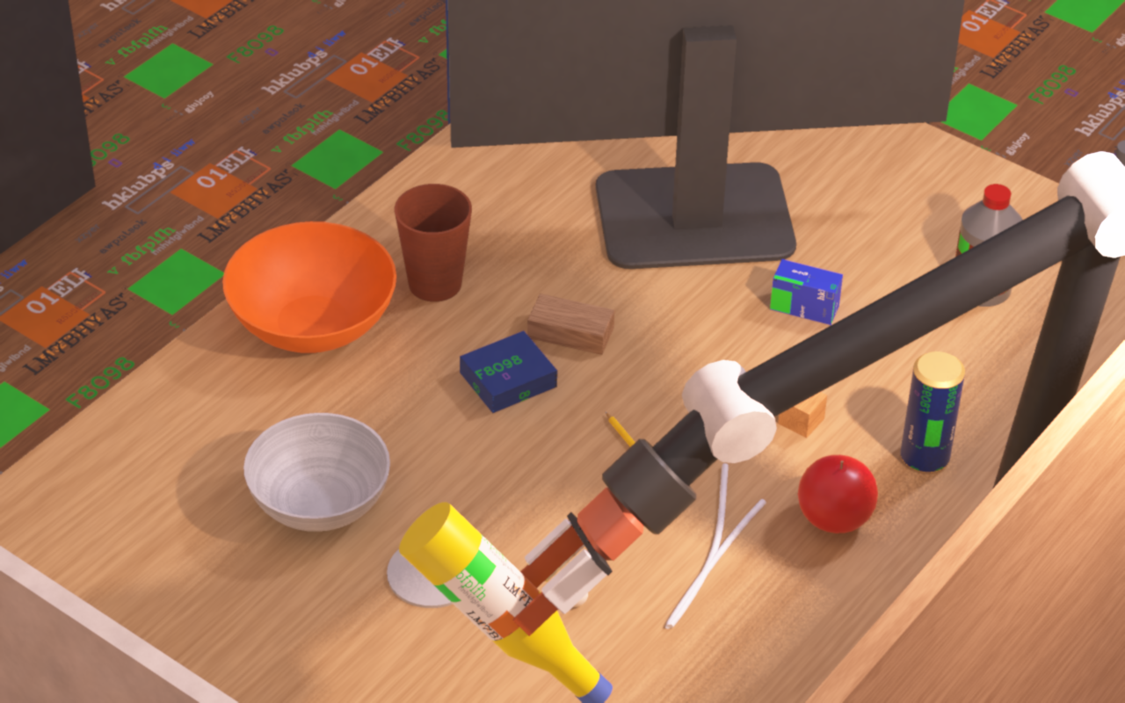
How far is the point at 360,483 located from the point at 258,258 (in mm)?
339

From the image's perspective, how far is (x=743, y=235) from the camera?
2.943 meters

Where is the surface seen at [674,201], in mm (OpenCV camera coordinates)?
(129, -173, 2937)

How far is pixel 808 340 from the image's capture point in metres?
2.193

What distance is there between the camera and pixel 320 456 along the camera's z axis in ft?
8.767

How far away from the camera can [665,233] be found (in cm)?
294.3

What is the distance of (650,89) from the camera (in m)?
2.834

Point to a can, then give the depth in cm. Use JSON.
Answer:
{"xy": [932, 411], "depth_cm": 262.0}

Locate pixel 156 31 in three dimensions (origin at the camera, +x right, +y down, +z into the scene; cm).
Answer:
(-70.6, -55.7, 443.3)

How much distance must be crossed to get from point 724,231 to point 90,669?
3.335 feet

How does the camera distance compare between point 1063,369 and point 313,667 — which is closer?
point 1063,369

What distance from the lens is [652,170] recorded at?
9.920 feet

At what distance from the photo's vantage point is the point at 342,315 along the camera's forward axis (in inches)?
111.93

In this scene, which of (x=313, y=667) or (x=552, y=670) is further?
(x=313, y=667)

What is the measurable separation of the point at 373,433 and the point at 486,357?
0.187m

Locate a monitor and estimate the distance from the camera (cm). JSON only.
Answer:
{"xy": [693, 98], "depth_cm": 281.6}

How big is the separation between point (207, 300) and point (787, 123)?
1334mm

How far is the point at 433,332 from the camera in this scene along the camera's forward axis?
2832mm

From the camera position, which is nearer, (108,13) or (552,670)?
(552,670)
